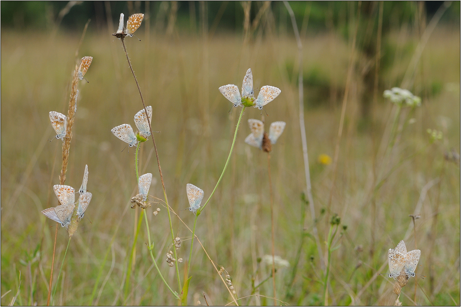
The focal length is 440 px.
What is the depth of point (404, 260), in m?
0.270
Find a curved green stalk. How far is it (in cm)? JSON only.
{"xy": [214, 189], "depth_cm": 26.1}
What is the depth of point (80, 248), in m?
0.617
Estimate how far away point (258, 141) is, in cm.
37.6
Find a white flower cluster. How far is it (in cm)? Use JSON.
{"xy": [402, 97], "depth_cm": 55.0}
